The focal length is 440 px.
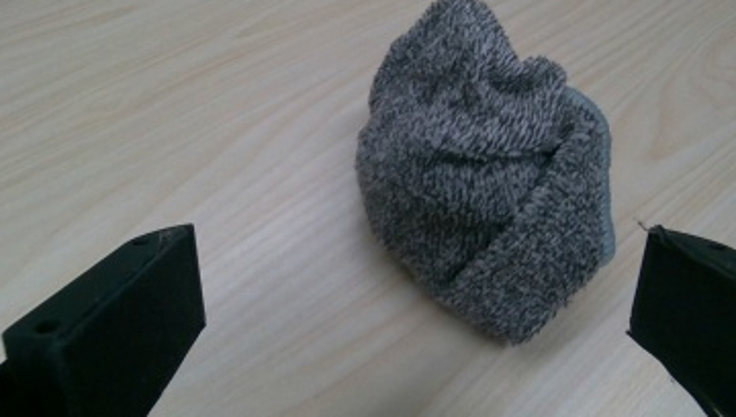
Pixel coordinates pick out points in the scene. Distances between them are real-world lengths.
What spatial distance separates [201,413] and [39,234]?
10.3cm

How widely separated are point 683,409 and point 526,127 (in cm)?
11.8

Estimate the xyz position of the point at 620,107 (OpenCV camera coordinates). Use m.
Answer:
(0.131, -0.053, 0.228)

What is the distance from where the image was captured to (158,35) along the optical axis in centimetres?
24.3

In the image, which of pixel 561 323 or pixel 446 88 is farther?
pixel 561 323

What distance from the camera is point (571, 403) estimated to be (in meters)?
0.154

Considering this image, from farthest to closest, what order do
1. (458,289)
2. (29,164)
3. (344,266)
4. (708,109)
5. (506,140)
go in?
1. (708,109)
2. (29,164)
3. (344,266)
4. (458,289)
5. (506,140)

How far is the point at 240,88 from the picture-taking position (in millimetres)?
224

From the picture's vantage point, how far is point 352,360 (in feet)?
0.524

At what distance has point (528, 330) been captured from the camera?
0.151 metres

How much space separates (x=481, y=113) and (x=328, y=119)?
9.9 cm

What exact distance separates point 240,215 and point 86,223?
0.207ft

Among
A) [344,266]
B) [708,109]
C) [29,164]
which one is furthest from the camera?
[708,109]

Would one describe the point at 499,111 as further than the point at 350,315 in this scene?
No

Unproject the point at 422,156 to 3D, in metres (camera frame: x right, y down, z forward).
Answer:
(0.017, -0.016, 0.140)

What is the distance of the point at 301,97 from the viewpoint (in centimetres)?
22.3

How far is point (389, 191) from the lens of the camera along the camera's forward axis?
0.152 m

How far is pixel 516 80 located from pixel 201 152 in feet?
0.462

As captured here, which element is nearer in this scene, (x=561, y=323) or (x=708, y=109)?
(x=561, y=323)

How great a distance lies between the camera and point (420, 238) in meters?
0.154

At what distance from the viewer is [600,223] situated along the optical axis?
136 millimetres

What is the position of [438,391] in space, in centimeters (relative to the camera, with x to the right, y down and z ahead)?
(2.5, 6.5, 15.5)

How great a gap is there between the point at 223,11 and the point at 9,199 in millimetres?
146
